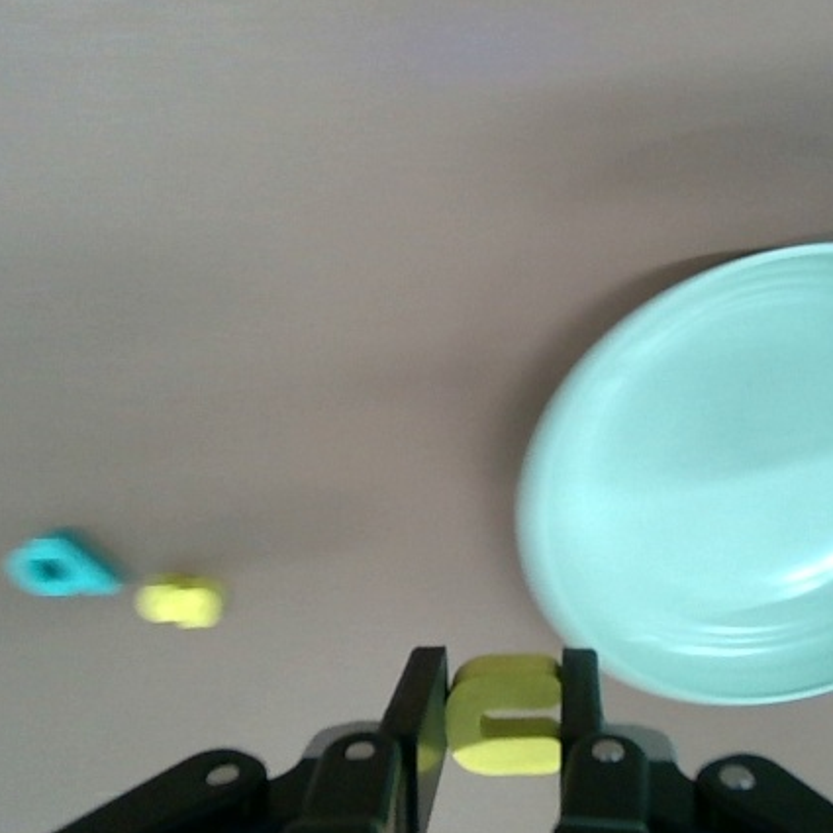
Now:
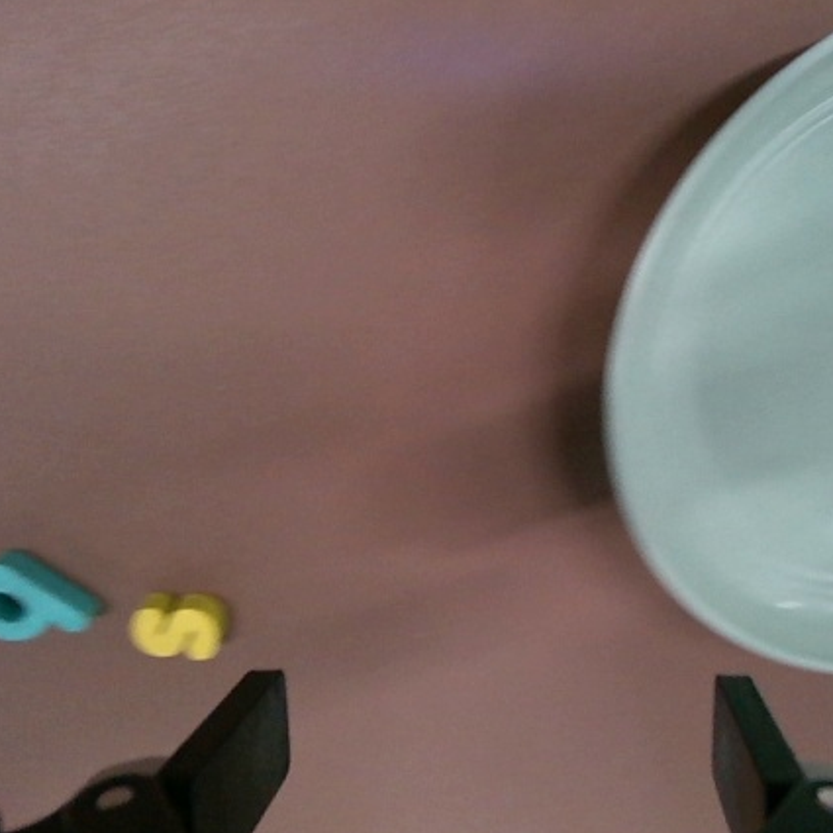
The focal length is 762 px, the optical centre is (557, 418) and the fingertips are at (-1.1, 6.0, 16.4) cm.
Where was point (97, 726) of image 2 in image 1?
[103, 670]
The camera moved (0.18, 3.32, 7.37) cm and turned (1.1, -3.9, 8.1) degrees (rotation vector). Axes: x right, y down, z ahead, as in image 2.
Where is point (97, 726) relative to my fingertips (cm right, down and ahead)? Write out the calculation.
In image 1: (103, 670)
Lens distortion: small
Corrected for the turn = (103, 670) rotated by (-1.1, 3.9, -8.1) degrees = (207, 733)
Disparity in x = 207 - 97 = 110 px
Pixels from centre = 207 - 557 = -350 px
Depth = (focal length * move right - pixels from centre * move ahead) / disparity = (762 * 0.18 - (-350) * 7.37) / 110 = (137.16 - (-2579.5)) / 110 = 2716.66 / 110 = 24.7 cm
Right of the camera: about -15.1 cm
Down from the camera: about 10.1 cm
From the fingertips = (right, down, depth) - fingertips = (-15.1, 10.1, 24.7) - (-1.1, 6.0, 16.4) = (-14.0, 4.1, 8.3) cm
If I closed now, would that point be between the fingertips? no
